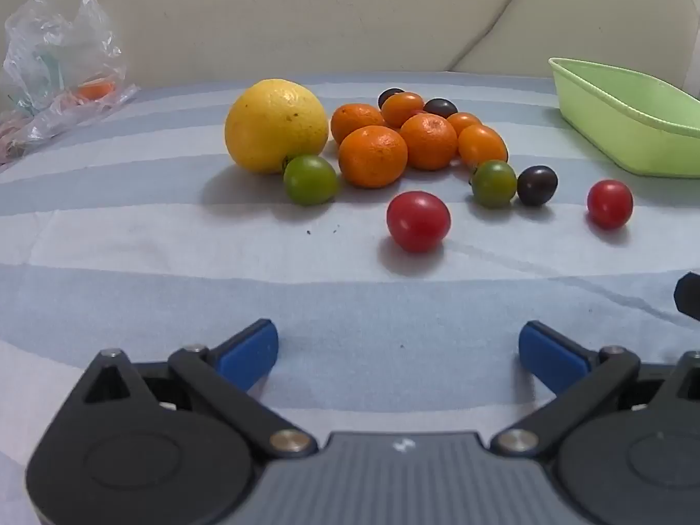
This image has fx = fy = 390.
For the big round yellow citrus fruit near column 276, row 126 versus the soft cloth near column 135, row 242 in the camera frame, the vertical direction is up.
In the frame, the small green tomato near column 310, row 179 relative to the soft cloth near column 135, row 242 is on the right.
compared to the big round yellow citrus fruit near column 276, row 126, the soft cloth near column 135, row 242 is more to the left in this shot.
